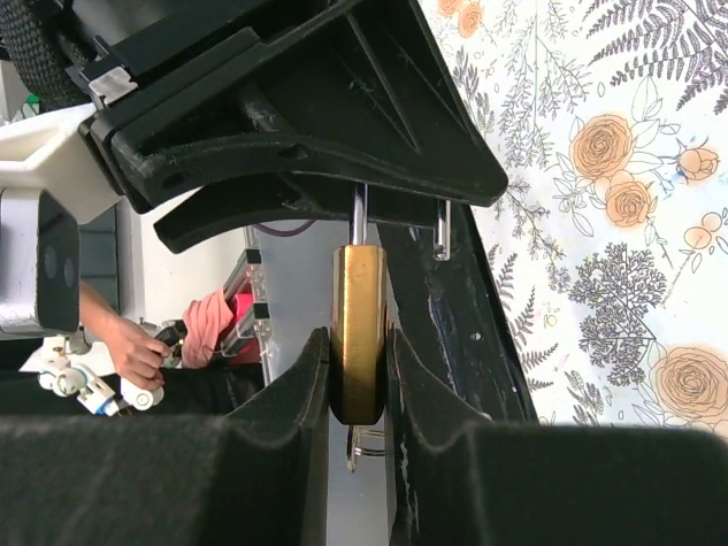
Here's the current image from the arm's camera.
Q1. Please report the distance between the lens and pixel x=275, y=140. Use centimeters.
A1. The range from the camera to pixel x=275, y=140 is 12.3 cm.

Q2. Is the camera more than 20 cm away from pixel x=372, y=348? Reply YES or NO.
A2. NO

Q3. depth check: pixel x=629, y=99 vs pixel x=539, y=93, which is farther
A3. Ranking pixel x=629, y=99 and pixel x=539, y=93 by depth, the farther comes out as pixel x=539, y=93.

